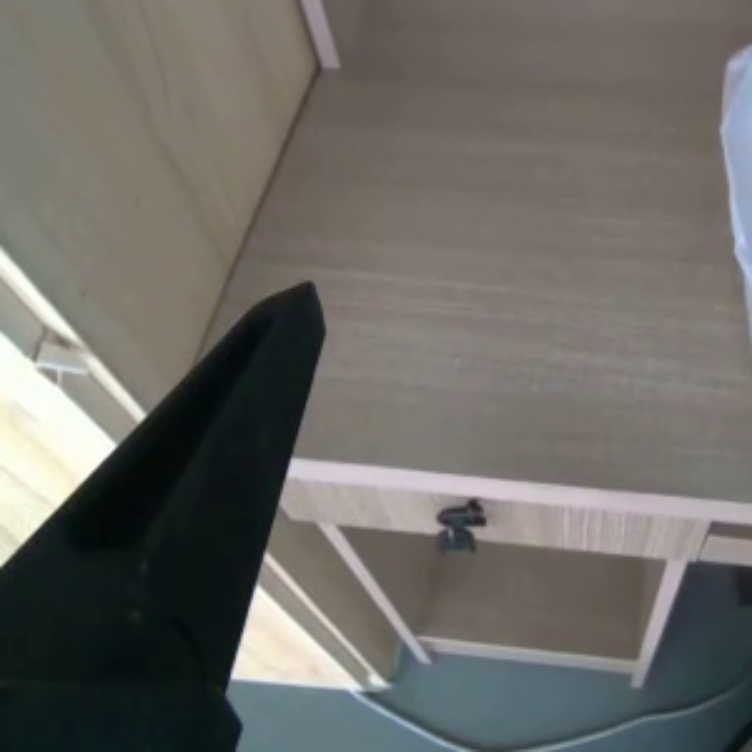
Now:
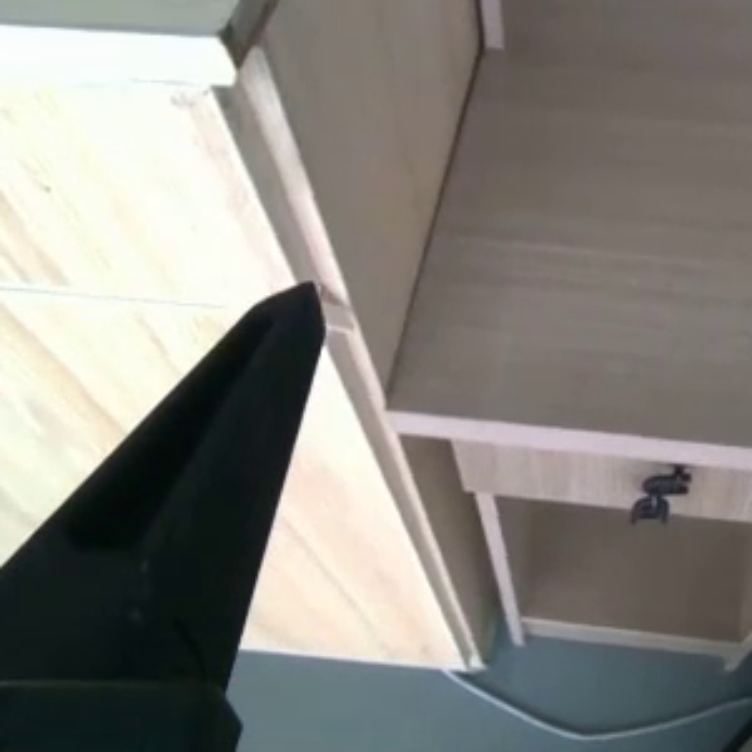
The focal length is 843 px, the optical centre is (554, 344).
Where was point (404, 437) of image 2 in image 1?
hidden
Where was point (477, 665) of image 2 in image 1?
[379, 684]
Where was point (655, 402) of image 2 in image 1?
[438, 434]
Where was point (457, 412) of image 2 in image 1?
hidden
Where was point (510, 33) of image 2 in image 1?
[345, 52]
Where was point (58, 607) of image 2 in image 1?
on the gripper
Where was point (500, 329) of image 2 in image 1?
hidden
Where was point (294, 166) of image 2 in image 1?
out of view
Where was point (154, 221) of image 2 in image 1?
out of view
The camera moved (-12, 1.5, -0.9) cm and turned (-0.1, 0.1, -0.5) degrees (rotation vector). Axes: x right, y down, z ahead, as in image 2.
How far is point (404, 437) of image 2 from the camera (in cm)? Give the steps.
Match in image 1: hidden, so can't triangulate
Depth ≈ 50.6 cm
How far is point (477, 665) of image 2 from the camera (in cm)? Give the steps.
Match in image 1: (379, 684)
Lens distortion: small
Without the rotation = (379, 684) rotated by (0.1, -0.1, 0.5) degrees = (375, 681)
Disparity in x = 375 - 477 = -102 px
Pixels from centre = 375 - 554 = -179 px
Depth = (focal length · move right - pixels from centre · move ahead) / disparity = (843 · (-12) - (-179) · (-0.9)) / (-102) = (-10116 - 161.1) / (-102) = -10277.1 / (-102) = 100.8 cm
